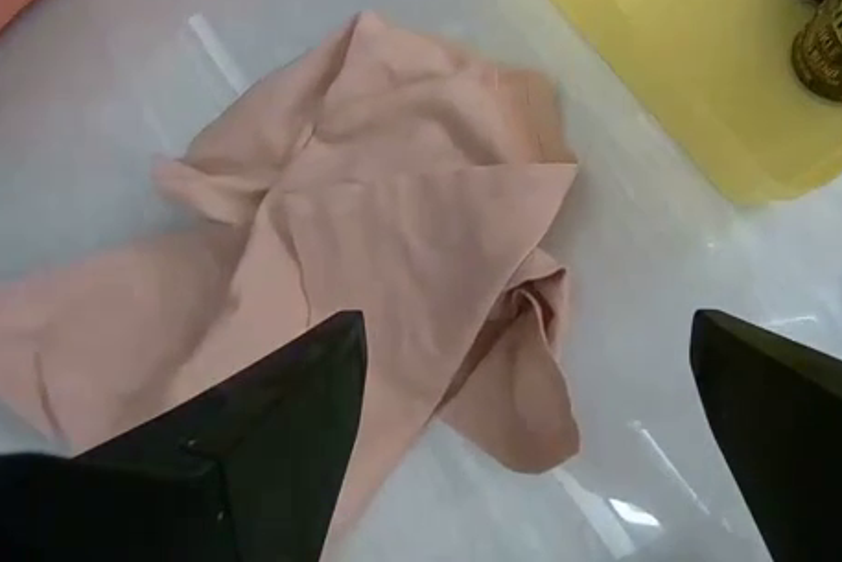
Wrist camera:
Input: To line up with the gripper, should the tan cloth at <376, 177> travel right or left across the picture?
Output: Right.
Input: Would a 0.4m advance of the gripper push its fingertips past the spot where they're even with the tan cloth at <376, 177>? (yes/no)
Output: Yes.
